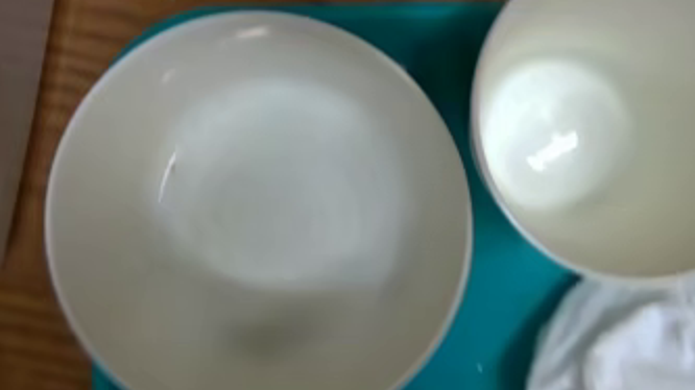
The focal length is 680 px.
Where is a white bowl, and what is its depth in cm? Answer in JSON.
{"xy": [261, 226], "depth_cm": 23.3}
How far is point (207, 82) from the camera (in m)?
0.214
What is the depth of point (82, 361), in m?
0.245
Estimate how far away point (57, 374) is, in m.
0.246
